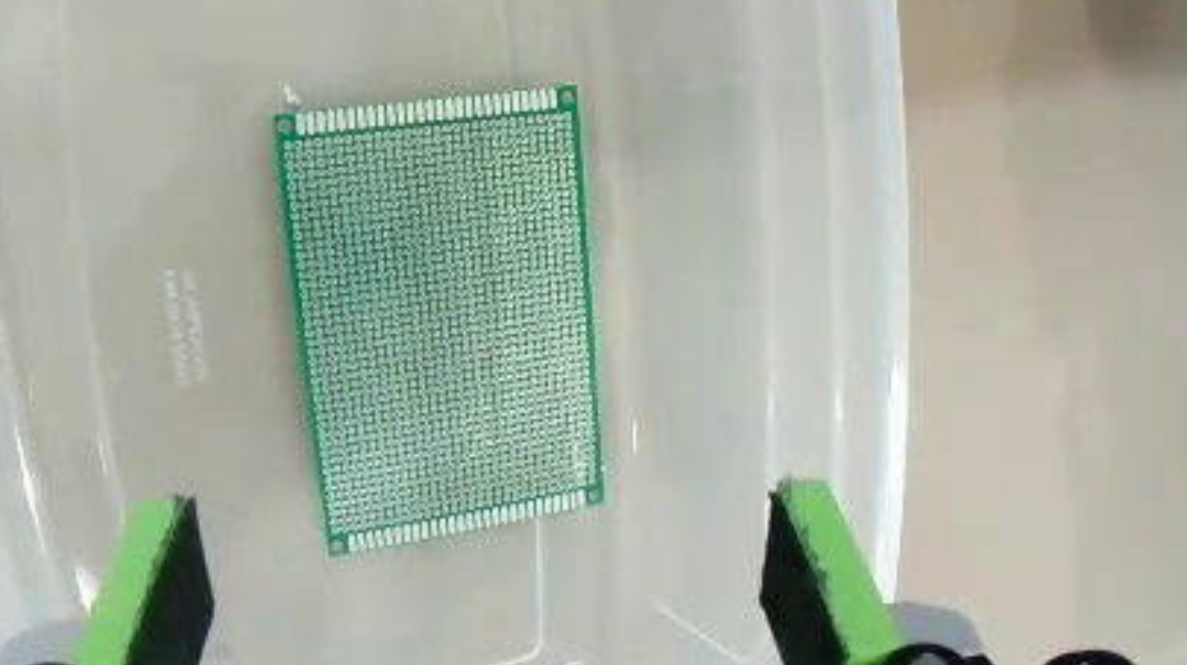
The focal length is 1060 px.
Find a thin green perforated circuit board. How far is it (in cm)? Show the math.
Position in the image: (438, 317)
Opposite edges: (425, 101), (464, 536)
Apparent size = sqrt((464 - 425)^2 + (536 - 101)^2) = 437 px
Actual size: about 12.0 cm
Distance = focal length * actual size / apparent size = 1060 * 12.0 / 437 = 29.1 cm
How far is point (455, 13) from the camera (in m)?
0.27
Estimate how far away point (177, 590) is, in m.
0.12
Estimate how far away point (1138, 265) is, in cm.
34.6
